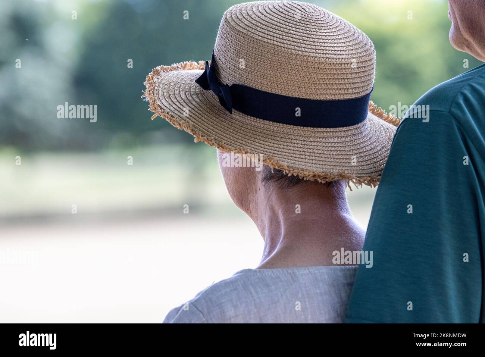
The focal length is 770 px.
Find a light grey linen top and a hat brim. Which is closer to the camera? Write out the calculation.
Light grey linen top: pixel (272, 297), depth: about 86.2 cm
Hat brim: pixel (271, 137), depth: about 95.9 cm
Comparison: 86.2 < 95.9
Closer: light grey linen top
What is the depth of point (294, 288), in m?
0.871
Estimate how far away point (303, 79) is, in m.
0.941
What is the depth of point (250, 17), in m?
0.979
